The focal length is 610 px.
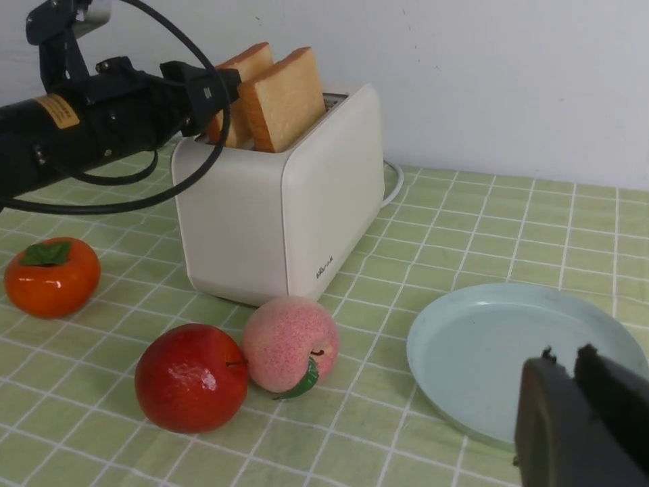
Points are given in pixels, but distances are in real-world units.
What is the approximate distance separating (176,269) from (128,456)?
0.245 meters

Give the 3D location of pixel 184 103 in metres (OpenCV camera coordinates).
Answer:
(-0.100, -0.100, 0.442)

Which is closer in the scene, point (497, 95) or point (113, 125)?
point (113, 125)

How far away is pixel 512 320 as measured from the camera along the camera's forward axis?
553 mm

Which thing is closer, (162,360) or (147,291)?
(162,360)

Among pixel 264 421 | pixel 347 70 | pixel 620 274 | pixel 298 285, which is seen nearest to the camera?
pixel 264 421

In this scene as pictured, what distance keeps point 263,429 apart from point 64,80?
295 mm

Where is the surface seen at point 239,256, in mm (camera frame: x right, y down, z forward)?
(-75, 11, 539)

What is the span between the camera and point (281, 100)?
50.9cm

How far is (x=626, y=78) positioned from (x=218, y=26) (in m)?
0.510

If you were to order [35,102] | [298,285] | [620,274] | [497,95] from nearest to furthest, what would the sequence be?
[35,102]
[298,285]
[620,274]
[497,95]

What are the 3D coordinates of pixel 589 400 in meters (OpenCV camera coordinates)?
(0.040, 0.024, 0.092)

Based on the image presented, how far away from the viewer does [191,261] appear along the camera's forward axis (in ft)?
1.867

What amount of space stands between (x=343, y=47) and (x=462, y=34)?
151 mm

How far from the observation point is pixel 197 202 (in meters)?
0.526

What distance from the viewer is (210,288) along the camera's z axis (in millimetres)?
582

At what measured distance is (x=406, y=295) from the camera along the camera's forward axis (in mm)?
600

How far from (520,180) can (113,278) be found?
1.657 feet

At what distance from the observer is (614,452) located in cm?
8.2

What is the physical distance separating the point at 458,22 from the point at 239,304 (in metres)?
0.405

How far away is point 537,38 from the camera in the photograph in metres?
0.686

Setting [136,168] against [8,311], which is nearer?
[8,311]

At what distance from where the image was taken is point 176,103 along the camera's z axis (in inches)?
17.53
